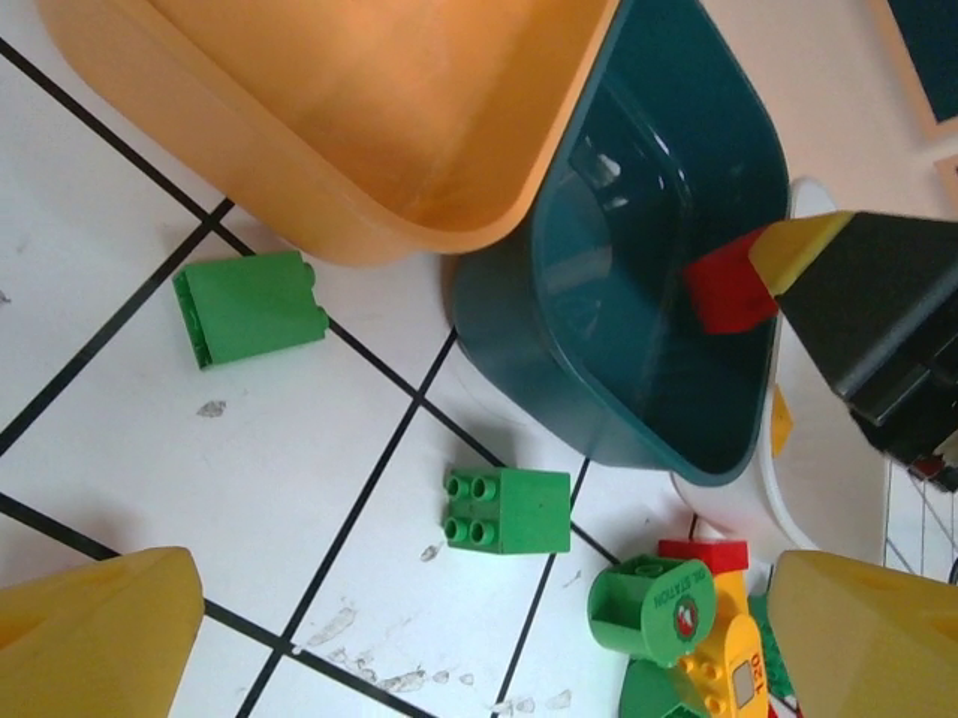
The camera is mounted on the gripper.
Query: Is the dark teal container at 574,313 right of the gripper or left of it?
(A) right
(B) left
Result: A
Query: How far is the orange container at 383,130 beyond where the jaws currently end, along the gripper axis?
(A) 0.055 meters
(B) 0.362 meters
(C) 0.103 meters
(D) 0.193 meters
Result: D
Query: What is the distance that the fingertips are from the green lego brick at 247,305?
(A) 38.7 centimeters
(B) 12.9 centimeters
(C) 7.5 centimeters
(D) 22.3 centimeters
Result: B
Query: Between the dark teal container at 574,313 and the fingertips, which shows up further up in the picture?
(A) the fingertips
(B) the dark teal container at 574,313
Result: B
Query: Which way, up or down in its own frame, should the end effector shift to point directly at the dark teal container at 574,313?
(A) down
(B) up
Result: A
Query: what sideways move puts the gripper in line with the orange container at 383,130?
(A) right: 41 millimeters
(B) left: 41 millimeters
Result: B
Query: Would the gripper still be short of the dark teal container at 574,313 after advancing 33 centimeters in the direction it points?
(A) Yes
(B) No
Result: B
